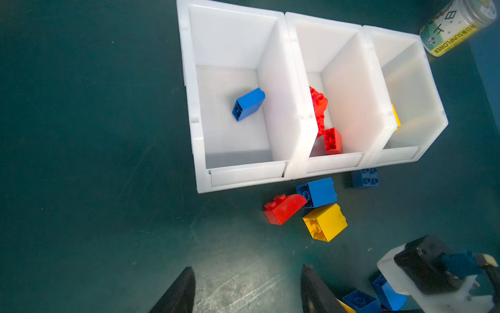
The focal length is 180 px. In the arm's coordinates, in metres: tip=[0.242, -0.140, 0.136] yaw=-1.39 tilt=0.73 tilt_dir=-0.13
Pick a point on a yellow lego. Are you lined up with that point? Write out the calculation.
Yellow lego: pixel (325, 222)
Where the gripper would land if lowered vertically: (218, 234)
Gap right in the image: about 0.132 m
Gap up in the image: about 0.012 m
Image right, in the arm's axes = (cos(yaw), sin(yaw)) = (cos(-1.39), sin(-1.39)) = (0.180, -0.984)
Image up, in the arm's axes = (-sin(yaw), cos(yaw)) = (0.984, 0.180)
Move = gap right * image right + gap up * image up = 0.132 * (0.180, -0.984) + 0.012 * (0.984, 0.180) = (0.036, -0.128) m
Target = tip + move = (0.242, -0.140) + (0.036, -0.128) = (0.278, -0.268) m
Distance to move = sqrt(0.036^2 + (-0.128)^2) = 0.133 m
Lined up (within 0.02 m)? 0.133 >= 0.02, so no
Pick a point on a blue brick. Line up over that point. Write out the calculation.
Blue brick: pixel (318, 190)
Where the gripper would land if lowered vertically: (218, 234)
Gap right in the image: about 0.125 m
Gap up in the image: about 0.049 m
Image right, in the arm's axes = (cos(yaw), sin(yaw)) = (cos(-1.39), sin(-1.39)) = (0.180, -0.984)
Image up, in the arm's axes = (-sin(yaw), cos(yaw)) = (0.984, 0.180)
Move = gap right * image right + gap up * image up = 0.125 * (0.180, -0.984) + 0.049 * (0.984, 0.180) = (0.071, -0.114) m
Target = tip + move = (0.242, -0.140) + (0.071, -0.114) = (0.313, -0.254) m
Distance to move = sqrt(0.071^2 + (-0.114)^2) = 0.134 m
Lined up to begin with (within 0.02 m)? 0.134 >= 0.02, so no
